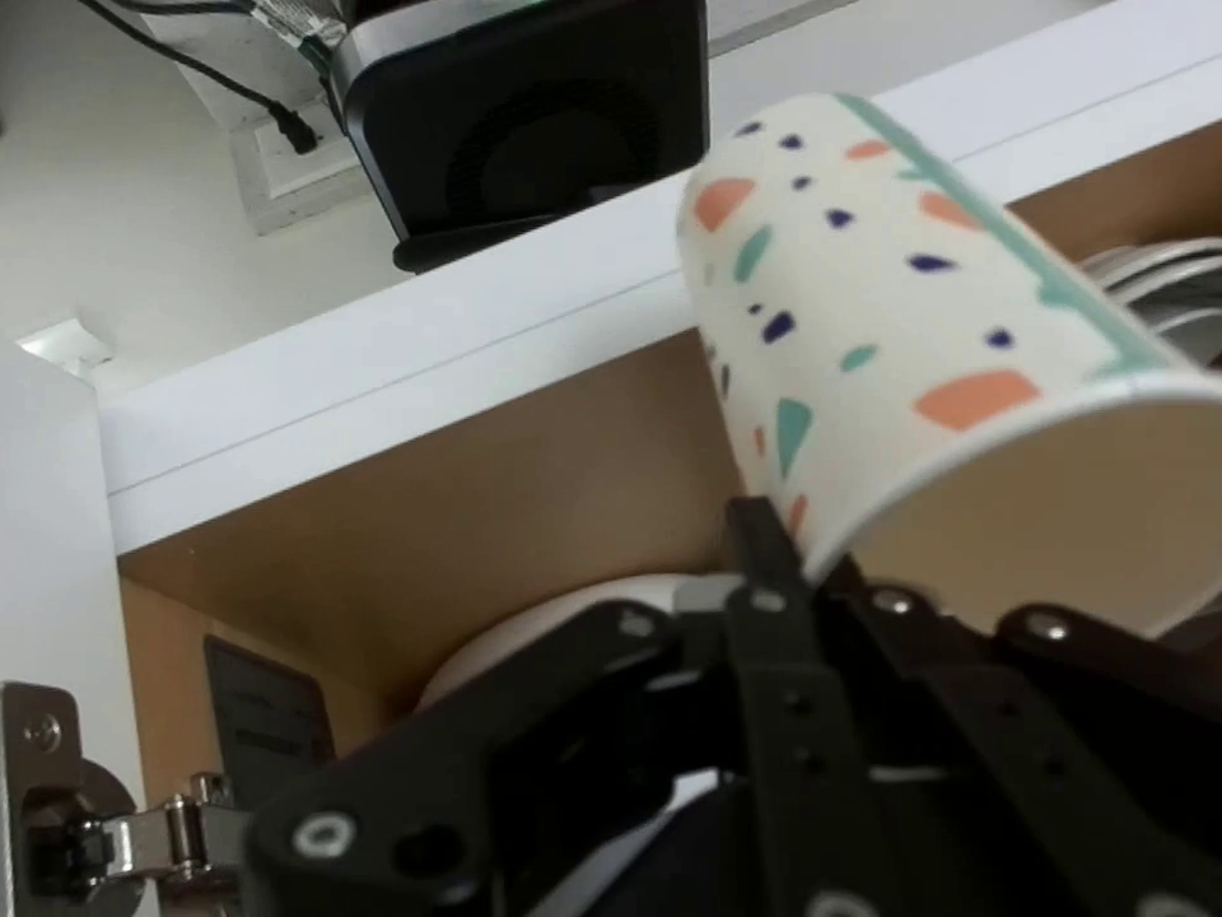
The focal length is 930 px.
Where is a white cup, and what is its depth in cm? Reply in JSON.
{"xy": [876, 287], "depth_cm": 15.6}
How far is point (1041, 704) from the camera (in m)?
0.097
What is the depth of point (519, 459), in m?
0.273
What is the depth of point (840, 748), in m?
0.090
